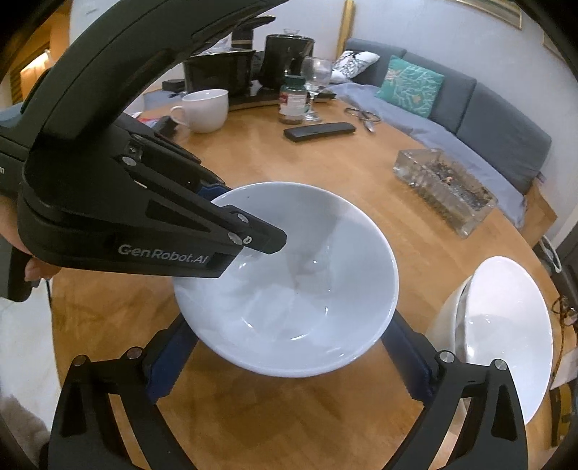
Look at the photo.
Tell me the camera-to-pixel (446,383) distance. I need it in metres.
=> approx. 0.051 meters
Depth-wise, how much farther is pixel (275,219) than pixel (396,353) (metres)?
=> approx. 0.071 meters
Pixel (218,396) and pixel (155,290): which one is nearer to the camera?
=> pixel (218,396)
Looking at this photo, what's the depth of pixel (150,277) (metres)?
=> approx. 0.160 meters
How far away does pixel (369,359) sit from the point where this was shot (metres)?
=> approx. 0.137 meters
